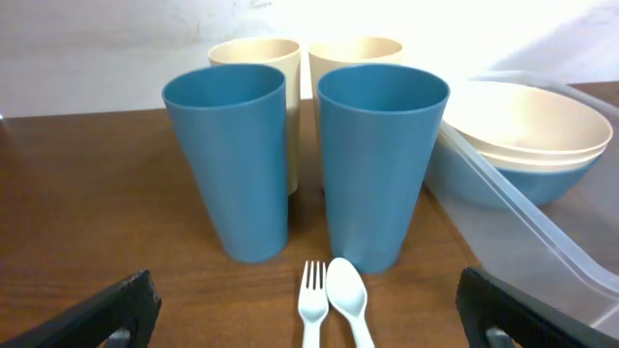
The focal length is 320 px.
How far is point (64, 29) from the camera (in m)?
0.514
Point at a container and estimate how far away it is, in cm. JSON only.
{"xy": [546, 246], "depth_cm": 20.4}
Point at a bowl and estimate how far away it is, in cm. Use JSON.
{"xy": [520, 122], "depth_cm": 40.2}
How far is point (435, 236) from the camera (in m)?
0.324
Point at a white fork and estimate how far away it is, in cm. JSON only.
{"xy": [312, 293], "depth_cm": 27.0}
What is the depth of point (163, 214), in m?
0.366
